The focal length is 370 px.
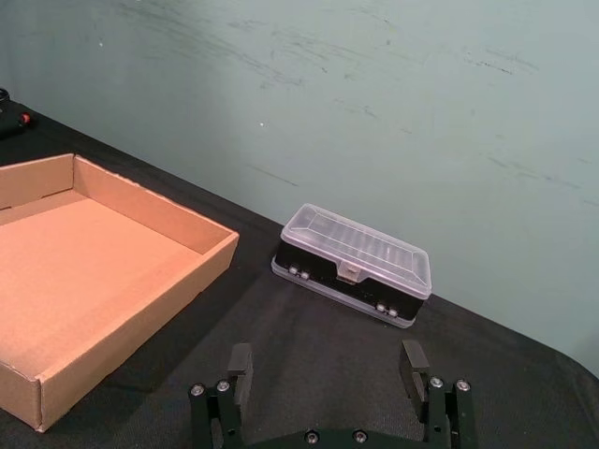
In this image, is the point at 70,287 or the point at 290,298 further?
the point at 290,298

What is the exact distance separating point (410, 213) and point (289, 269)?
0.39 metres

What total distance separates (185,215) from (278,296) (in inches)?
4.71

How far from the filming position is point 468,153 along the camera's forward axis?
24.20 inches

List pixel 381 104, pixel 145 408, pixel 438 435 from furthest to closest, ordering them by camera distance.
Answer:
1. pixel 381 104
2. pixel 145 408
3. pixel 438 435

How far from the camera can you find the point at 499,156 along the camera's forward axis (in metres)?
0.60

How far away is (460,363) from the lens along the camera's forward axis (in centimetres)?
35.0

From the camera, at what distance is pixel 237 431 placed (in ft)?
0.39

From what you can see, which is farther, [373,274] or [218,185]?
[218,185]

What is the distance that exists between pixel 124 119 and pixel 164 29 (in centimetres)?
22.4

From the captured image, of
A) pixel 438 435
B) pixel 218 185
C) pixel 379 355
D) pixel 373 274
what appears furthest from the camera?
pixel 218 185

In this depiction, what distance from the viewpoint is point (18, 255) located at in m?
0.29

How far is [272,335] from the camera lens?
30.5 cm

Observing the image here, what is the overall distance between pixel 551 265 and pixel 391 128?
0.36 metres

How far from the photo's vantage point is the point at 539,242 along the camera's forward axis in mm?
625

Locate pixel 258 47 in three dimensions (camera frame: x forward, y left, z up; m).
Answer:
(0.671, 0.073, 0.326)

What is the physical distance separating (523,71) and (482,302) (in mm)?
407

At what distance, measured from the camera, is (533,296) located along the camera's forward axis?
659 mm

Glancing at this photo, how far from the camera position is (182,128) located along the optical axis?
30.94 inches

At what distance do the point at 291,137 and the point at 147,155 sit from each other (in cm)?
35.9

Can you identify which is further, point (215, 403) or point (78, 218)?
point (78, 218)

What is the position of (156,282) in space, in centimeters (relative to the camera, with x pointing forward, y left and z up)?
(31.3, 12.1, -4.8)

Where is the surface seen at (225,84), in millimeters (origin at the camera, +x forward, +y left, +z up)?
(718, 144, 275)
